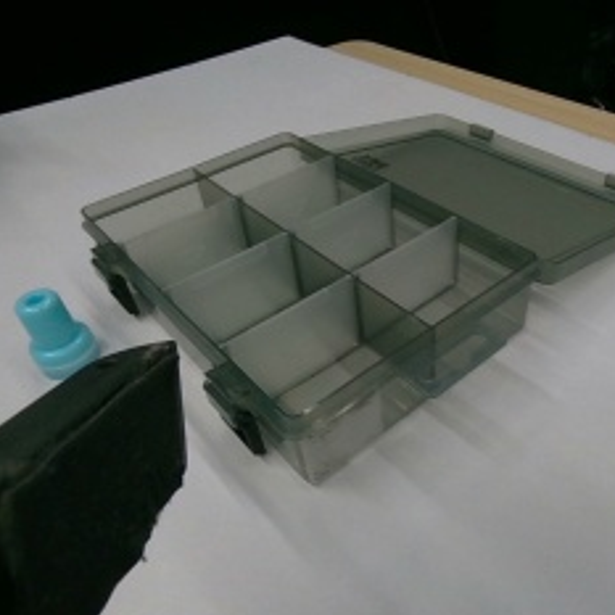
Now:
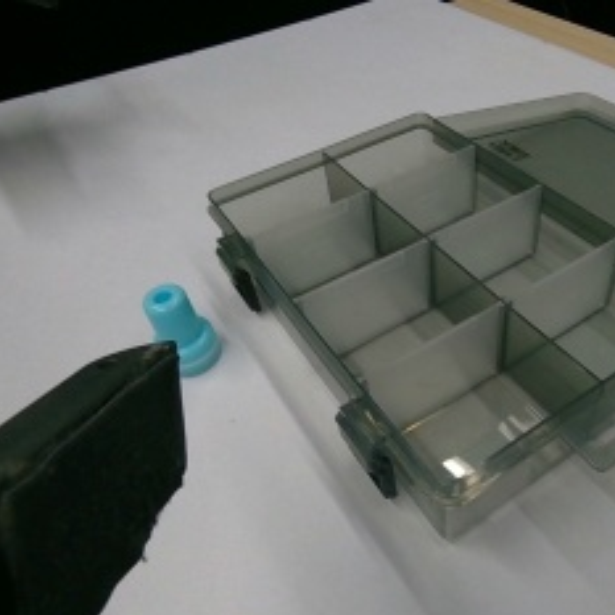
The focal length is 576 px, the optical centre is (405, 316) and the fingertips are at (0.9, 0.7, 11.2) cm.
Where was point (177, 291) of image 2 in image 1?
[50, 294]
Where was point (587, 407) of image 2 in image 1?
[420, 352]
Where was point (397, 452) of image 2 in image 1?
[257, 405]
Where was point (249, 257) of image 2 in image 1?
[122, 261]
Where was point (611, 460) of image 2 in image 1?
[440, 389]
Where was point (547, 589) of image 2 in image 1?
[401, 512]
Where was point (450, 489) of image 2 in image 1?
[296, 422]
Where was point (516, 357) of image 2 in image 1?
[374, 330]
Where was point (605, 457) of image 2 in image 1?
[437, 388]
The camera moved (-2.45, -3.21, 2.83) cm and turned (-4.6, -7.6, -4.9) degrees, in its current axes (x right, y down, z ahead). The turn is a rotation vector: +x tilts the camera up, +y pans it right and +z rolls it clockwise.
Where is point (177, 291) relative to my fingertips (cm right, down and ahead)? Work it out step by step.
Same point in image 1: (50, 294)
Lens distortion: small
With the camera's turn undone = (50, 294) rotated by (4.6, 7.6, 4.9) degrees = (150, 225)
Disparity in y = 225 − 291 = -66 px
Pixels from centre = 225 − 316 = -91 px
Depth = (focal length × move down − pixels from centre × move ahead) ÷ disparity = (576 × (-3.21) − (-91) × 2.83) ÷ (-66) = (-1848.96 − (-257.53)) ÷ (-66) = -1591.43 ÷ (-66) = 24.1 cm
Right of the camera = (x − centre x) × depth ÷ focal length = (177 − 405) × 24.1 ÷ 576 = -9.5 cm
Down from the camera = (y − centre y) × depth ÷ focal length = (291 − 316) × 24.1 ÷ 576 = -1.0 cm
From the fingertips = (right, down, depth) − fingertips = (-9.5, -1.0, 24.1) − (0.9, 0.7, 11.2) = (-10.4, -1.7, 12.9) cm
Between the fingers? no
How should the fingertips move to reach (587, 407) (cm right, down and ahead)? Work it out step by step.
Same point in image 1: (420, 352)
Lens distortion: small
With the camera's turn undone = (420, 352) rotated by (4.6, 7.6, 4.9) degrees = (496, 310)
Disparity in y = 310 − 407 = -97 px
Pixels from centre = 310 − 316 = -6 px
Depth = (focal length × move down − pixels from centre × move ahead) ÷ disparity = (576 × (-3.21) − (-6) × 2.83) ÷ (-97) = (-1848.96 − (-16.98)) ÷ (-97) = -1831.98 ÷ (-97) = 18.9 cm
Right of the camera = (x − centre x) × depth ÷ focal length = (587 − 405) × 18.9 ÷ 576 = 6.0 cm
Down from the camera = (y − centre y) × depth ÷ focal length = (407 − 316) × 18.9 ÷ 576 = 3.0 cm
From the fingertips = (right, down, depth) − fingertips = (6.0, 3.0, 18.9) − (0.9, 0.7, 11.2) = (5.1, 2.3, 7.7) cm
Between the fingers? no
